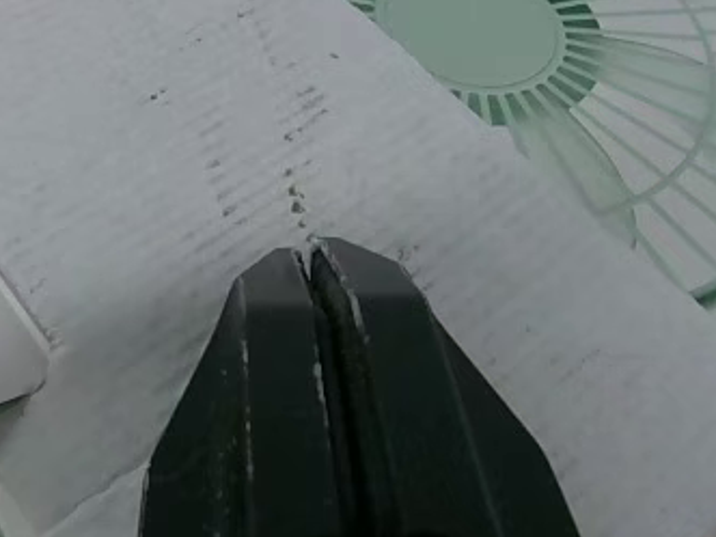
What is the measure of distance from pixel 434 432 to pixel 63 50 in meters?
0.080

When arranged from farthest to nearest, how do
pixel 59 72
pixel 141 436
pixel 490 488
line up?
1. pixel 59 72
2. pixel 141 436
3. pixel 490 488

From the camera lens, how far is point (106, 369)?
0.092m

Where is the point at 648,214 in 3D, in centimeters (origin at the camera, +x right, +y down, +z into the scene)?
(4.1, -0.8, 12.9)

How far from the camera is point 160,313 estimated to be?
0.097 meters

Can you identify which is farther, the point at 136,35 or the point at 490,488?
the point at 136,35

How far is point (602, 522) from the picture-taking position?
94 millimetres

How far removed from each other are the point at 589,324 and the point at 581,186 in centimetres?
3.0

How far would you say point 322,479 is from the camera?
0.214ft

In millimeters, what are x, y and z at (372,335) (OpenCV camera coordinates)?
(1, 6, 80)

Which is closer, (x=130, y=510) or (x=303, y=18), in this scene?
(x=130, y=510)

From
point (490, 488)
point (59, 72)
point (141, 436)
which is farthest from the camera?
point (59, 72)

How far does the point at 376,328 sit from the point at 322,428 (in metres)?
0.013

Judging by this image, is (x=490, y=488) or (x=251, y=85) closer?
(x=490, y=488)

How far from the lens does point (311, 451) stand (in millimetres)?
68

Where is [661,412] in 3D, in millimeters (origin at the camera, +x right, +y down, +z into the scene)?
(34, 16, 104)

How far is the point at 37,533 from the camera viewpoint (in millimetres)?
82

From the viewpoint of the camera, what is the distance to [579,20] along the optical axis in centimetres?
14.2

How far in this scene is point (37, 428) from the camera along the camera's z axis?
0.087 metres

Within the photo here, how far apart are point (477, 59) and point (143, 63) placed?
55 millimetres

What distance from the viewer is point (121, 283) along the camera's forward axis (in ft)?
0.319

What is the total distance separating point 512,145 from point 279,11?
4.0cm

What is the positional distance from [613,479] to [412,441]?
3.7cm
